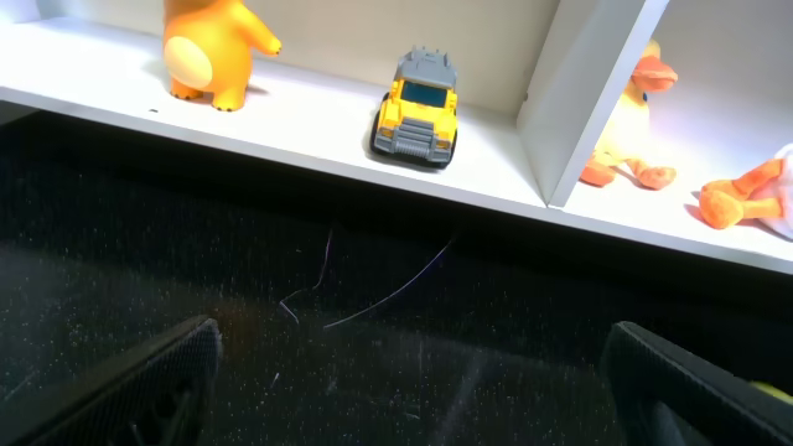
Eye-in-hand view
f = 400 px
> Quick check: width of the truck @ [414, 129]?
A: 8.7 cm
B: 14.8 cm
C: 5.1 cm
C
